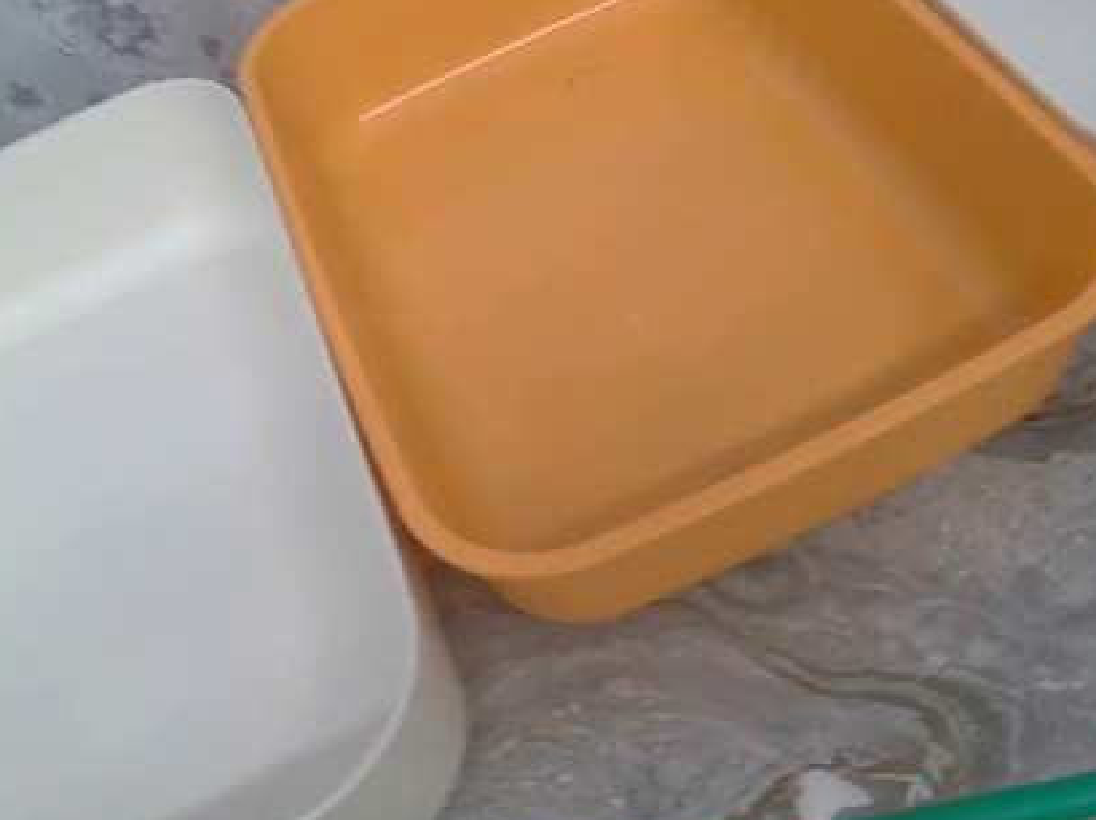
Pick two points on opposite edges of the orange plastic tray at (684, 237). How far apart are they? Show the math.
Actual size ≈ 24.7 cm
Edge pixels: (338, 361), (990, 61)
Size in pixels = √((990 − 338)² + (361 − 61)²) = 718 px
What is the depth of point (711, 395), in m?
0.399
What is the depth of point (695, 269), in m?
0.433
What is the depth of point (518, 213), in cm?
47.4
